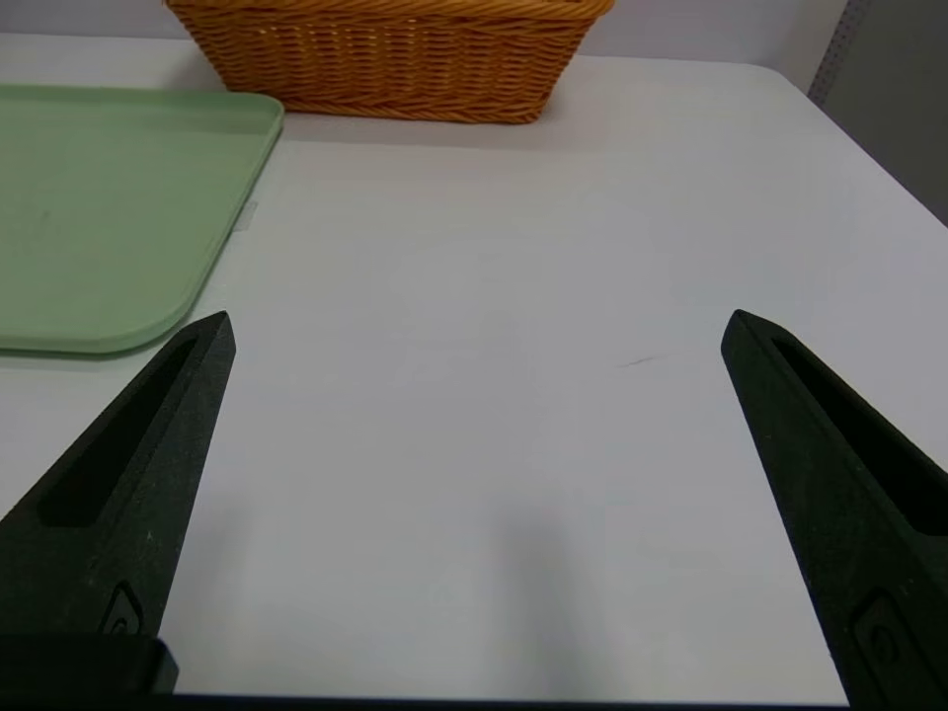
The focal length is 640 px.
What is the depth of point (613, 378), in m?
0.266
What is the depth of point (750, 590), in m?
0.198
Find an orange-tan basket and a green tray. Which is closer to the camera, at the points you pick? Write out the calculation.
Orange-tan basket: at (443, 60), depth ~ 41.1 cm
Green tray: at (9, 213), depth ~ 34.5 cm
Compare the depths: 34.5 < 41.1
Closer: green tray
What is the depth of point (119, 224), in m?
0.341
